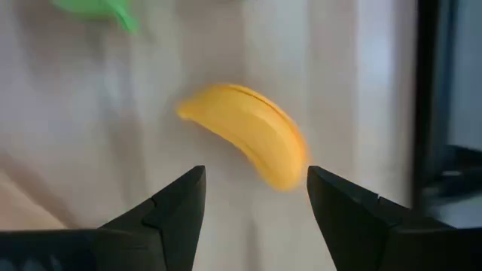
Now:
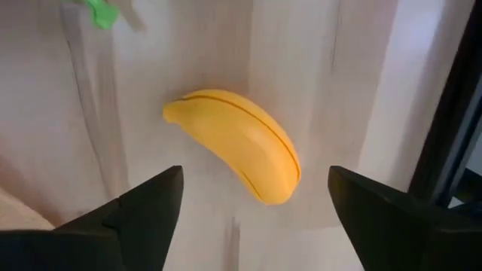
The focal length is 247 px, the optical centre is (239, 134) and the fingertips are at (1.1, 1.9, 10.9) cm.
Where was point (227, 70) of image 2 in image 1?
[227, 68]
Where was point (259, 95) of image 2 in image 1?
[258, 88]
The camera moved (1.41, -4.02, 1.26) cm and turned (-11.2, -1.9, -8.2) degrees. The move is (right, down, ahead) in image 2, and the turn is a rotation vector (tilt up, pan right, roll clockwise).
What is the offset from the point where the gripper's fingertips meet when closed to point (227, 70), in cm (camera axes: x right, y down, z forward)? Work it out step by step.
Same point in image 1: (227, 68)
Lens distortion: small
Without the rotation = (227, 68) rotated by (11.2, 1.9, 8.2) degrees = (248, 12)
Parallax in y = 12 - 70 = -58 px
Pixels from centre = 12 - 134 = -122 px
Depth = (focal length * move down - pixels from centre * move ahead) / parallax = (247 * (-4.02) - (-122) * 1.26) / (-58) = (-992.94 - (-153.72)) / (-58) = -839.22 / (-58) = 14.5 cm
Right of the camera = (x - centre x) * depth / focal length = (227 - 239) * 14.5 / 247 = -0.7 cm
Down from the camera = (y - centre y) * depth / focal length = (70 - 134) * 14.5 / 247 = -3.8 cm
Offset = (right, down, depth) - fingertips = (-0.7, -3.8, 14.5) - (1.1, 1.9, 10.9) = (-1.8, -5.7, 3.6) cm
Would the fingertips close on that exact spot? no
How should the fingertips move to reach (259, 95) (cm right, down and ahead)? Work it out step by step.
Same point in image 1: (258, 88)
Lens distortion: small
Without the rotation = (258, 88) rotated by (11.2, 1.9, 8.2) degrees = (278, 39)
Parallax in y = 39 - 95 = -56 px
Pixels from centre = 39 - 134 = -95 px
Depth = (focal length * move down - pixels from centre * move ahead) / parallax = (247 * (-4.02) - (-95) * 1.26) / (-56) = (-992.94 - (-119.7)) / (-56) = -873.24 / (-56) = 15.6 cm
Right of the camera = (x - centre x) * depth / focal length = (259 - 239) * 15.6 / 247 = 1.3 cm
Down from the camera = (y - centre y) * depth / focal length = (95 - 134) * 15.6 / 247 = -2.5 cm
Offset = (right, down, depth) - fingertips = (1.3, -2.5, 15.6) - (1.1, 1.9, 10.9) = (0.2, -4.4, 4.7) cm
Would the fingertips close on that exact spot? no
